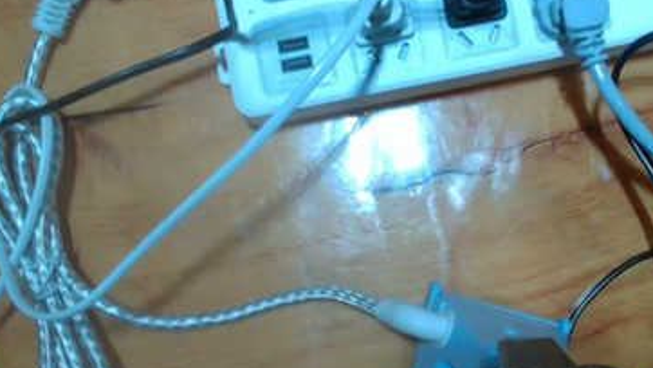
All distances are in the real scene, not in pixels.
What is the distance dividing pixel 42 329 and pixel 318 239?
0.436 ft

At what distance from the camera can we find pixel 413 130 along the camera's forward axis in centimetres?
39.3

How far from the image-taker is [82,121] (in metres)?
0.408

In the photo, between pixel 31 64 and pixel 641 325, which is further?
pixel 31 64

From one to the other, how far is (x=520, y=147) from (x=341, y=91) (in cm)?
9.2

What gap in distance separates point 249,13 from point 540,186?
0.159 metres

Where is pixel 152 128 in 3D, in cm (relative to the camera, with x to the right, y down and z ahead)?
(-8.4, -2.7, 40.4)

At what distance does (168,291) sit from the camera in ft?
1.304

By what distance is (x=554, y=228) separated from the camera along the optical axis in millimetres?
383

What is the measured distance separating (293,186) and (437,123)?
76 millimetres

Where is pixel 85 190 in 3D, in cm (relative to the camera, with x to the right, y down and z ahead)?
(-11.6, 0.3, 40.5)

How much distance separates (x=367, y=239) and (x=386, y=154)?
1.66 inches

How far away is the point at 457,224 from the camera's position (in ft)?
1.272

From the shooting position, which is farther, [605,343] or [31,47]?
[31,47]

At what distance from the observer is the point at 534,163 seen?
0.386 metres

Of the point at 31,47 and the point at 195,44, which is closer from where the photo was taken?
the point at 195,44

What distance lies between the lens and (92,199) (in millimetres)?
404

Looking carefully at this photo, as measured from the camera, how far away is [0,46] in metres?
0.414

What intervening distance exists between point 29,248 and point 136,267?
4.8cm

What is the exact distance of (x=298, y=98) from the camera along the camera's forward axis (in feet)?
1.004

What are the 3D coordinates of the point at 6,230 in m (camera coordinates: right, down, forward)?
(-0.145, 0.021, 0.386)
